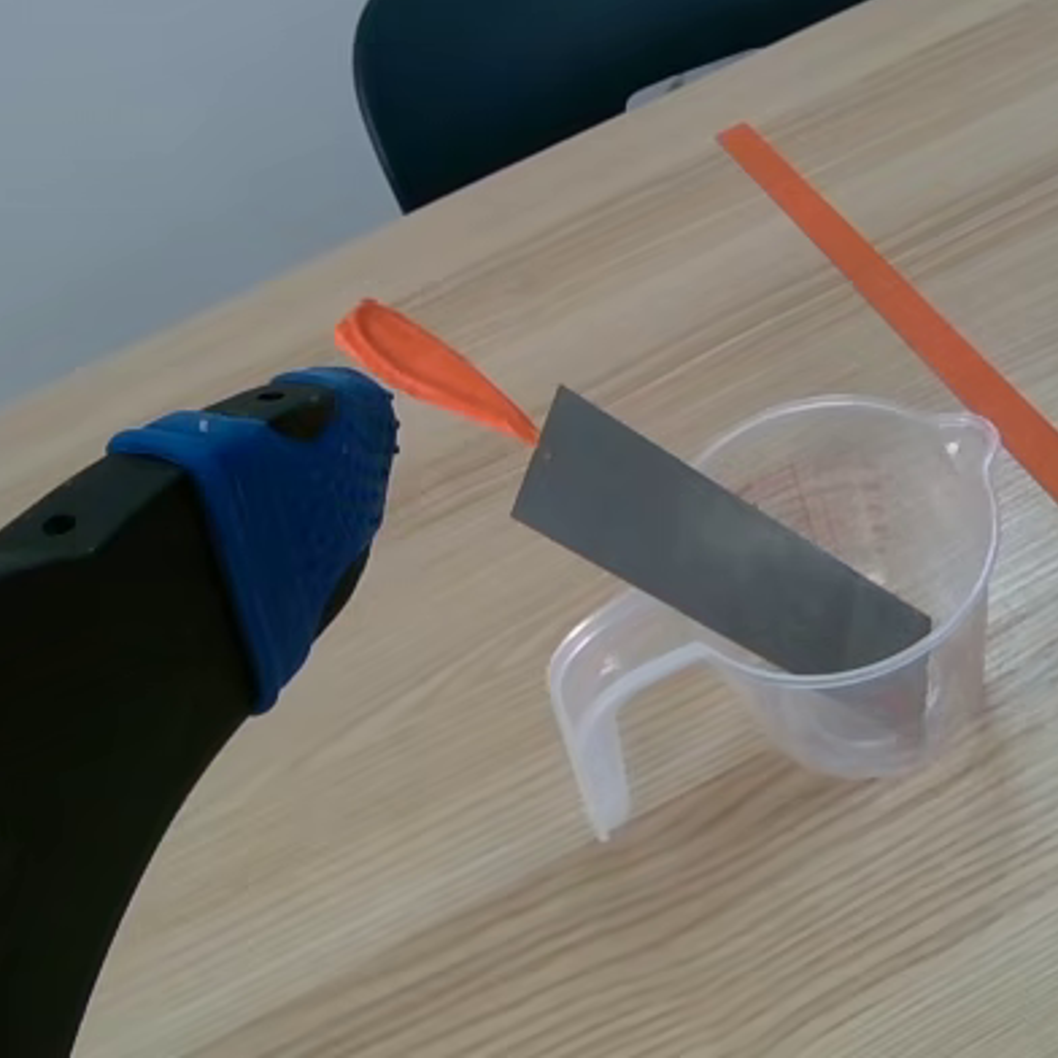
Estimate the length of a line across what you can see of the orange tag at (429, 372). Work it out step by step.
Actual span ≈ 5.8 cm
Edge pixels: (346, 317), (537, 444)
Apparent span = √((537 − 346)² + (444 − 317)²) = 229 px
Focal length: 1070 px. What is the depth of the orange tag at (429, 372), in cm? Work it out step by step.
Depth = focal length × actual span / apparent span = 1070 × 5.8 / 229 = 27.1 cm
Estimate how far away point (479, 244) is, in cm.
57.0
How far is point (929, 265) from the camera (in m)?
0.472
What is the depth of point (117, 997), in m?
0.337
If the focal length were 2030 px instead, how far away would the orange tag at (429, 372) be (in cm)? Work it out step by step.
Depth = focal length × actual span / apparent span = 2030 × 5.8 / 229 = 51.4 cm
